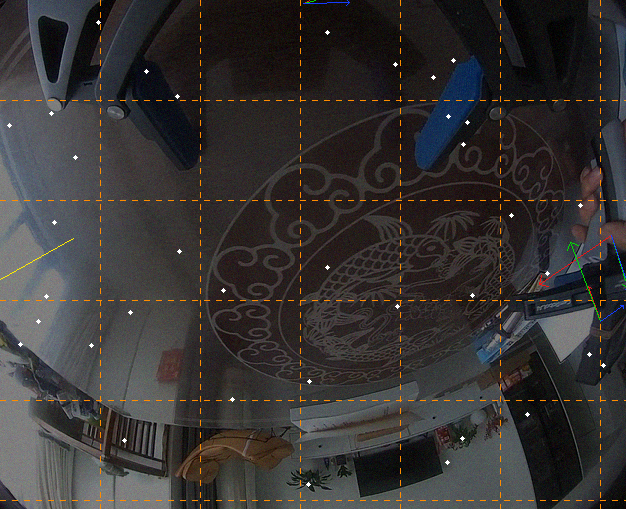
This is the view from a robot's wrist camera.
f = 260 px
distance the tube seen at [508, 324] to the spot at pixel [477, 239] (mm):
193
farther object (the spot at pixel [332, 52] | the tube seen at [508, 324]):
tube seen at [508, 324]
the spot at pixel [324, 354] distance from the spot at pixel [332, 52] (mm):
244
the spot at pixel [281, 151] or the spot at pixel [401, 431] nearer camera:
spot at pixel [281, 151]
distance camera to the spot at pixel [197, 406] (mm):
338
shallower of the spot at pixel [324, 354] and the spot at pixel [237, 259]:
spot at pixel [237, 259]
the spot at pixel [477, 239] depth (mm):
169
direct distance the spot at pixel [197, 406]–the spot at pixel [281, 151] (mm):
408
